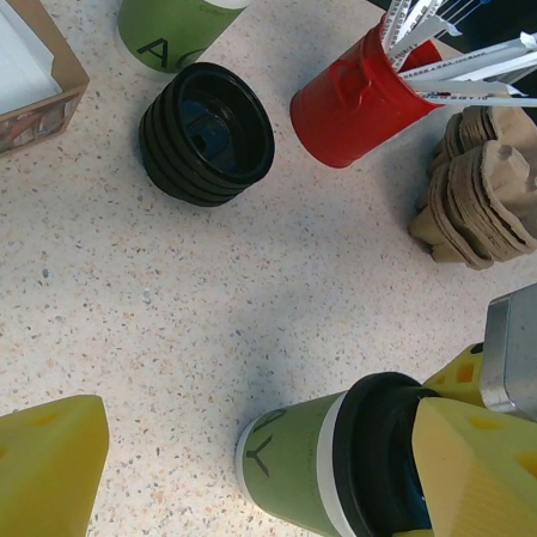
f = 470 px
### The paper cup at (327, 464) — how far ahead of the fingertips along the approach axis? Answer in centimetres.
8.3

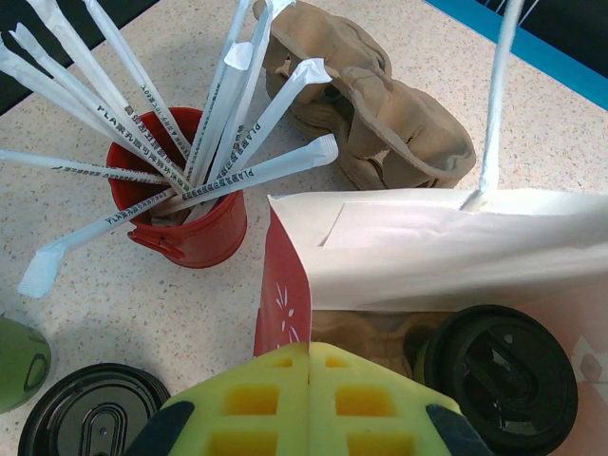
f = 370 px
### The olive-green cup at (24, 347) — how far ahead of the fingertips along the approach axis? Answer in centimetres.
12.5

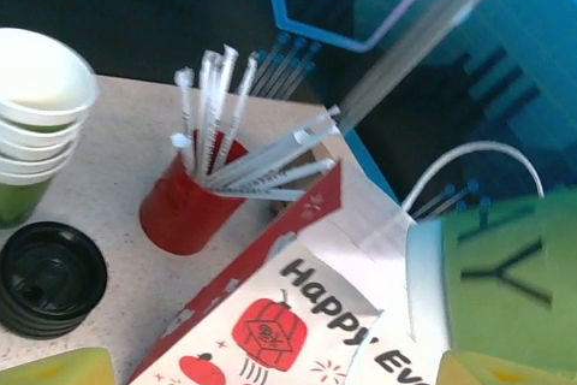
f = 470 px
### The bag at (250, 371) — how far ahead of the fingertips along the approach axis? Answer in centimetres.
16.9

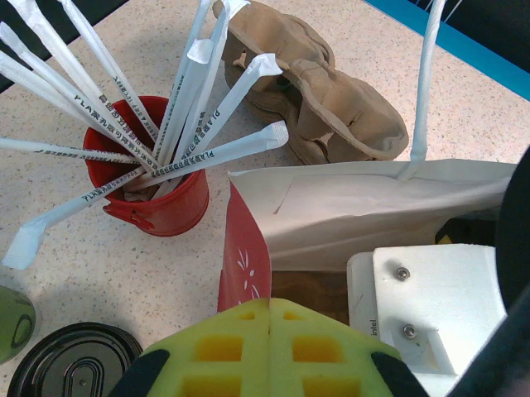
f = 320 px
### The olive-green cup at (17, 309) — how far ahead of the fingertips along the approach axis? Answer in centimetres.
12.5

